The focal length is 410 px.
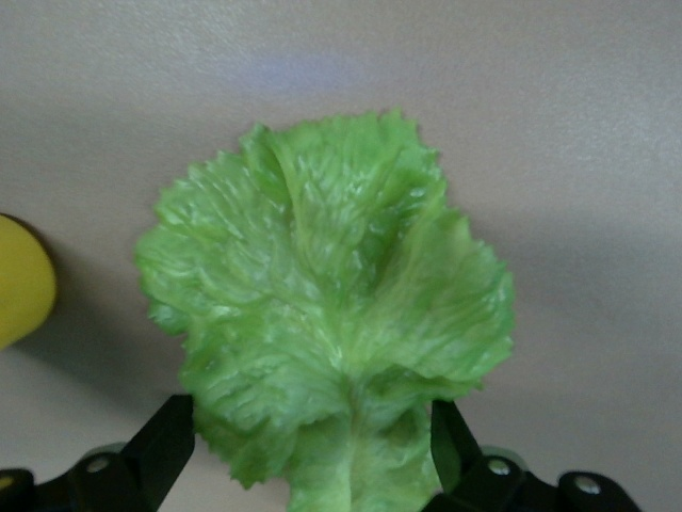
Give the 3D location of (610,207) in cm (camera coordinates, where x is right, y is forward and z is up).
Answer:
(8.5, 13.1, 1.6)

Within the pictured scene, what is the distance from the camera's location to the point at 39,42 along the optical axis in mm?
126

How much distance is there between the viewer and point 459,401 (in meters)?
0.15

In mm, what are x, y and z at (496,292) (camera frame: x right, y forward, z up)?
(44, 120, -10)

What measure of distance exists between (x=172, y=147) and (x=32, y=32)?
2.06 inches

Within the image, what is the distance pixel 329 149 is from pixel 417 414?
0.09 meters

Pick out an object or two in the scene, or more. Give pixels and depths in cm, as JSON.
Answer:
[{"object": "lettuce", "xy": [329, 320], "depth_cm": 12.4}]

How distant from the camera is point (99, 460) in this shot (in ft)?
0.35

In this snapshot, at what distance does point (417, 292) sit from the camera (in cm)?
12.1

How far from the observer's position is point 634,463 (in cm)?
15.5

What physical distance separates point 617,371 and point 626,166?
0.07m

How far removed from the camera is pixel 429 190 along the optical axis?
12.4 centimetres

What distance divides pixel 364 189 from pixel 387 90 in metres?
0.03

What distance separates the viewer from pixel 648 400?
148mm

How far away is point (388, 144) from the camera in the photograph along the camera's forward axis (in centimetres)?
12.3

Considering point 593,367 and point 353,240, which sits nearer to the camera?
point 353,240

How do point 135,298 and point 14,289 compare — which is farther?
point 135,298
